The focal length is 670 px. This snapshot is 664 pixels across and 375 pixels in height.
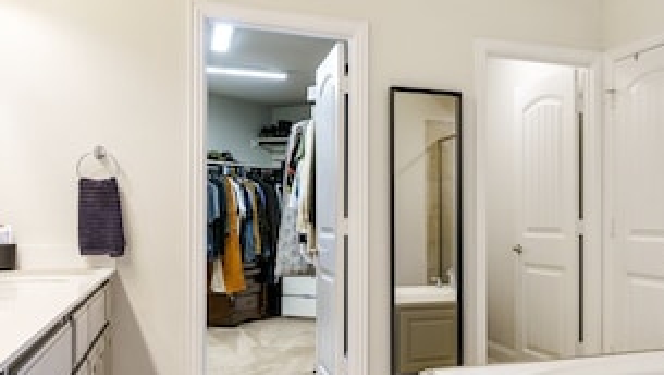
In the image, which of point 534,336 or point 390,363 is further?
point 534,336

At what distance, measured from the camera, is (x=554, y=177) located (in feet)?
13.0

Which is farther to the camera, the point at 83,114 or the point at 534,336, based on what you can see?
the point at 534,336

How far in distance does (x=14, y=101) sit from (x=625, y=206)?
2922mm

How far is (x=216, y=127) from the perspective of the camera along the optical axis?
26.9ft

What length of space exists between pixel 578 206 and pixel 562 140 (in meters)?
0.42

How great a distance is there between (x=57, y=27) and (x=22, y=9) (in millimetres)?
137

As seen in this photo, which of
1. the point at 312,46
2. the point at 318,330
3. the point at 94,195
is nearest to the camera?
the point at 94,195

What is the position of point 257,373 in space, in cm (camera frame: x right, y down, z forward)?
(-50, 133, 489)

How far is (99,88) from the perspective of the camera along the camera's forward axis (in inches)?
126

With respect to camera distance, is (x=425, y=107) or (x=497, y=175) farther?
(x=497, y=175)

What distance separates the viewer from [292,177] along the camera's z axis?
5670 mm

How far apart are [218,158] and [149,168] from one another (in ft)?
13.8

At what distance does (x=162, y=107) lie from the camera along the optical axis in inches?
127

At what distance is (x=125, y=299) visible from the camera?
3166 mm

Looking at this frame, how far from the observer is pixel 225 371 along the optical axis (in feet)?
16.4

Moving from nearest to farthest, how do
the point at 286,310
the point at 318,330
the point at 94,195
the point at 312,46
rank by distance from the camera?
the point at 94,195
the point at 318,330
the point at 312,46
the point at 286,310

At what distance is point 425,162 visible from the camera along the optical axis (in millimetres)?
3455

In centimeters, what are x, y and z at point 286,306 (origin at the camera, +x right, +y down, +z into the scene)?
(-46, 130, 745)

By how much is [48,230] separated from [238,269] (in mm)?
3168

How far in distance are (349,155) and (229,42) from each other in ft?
9.53

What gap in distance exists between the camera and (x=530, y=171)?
4210 millimetres

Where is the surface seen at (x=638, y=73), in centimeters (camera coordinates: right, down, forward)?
(163, -62, 334)
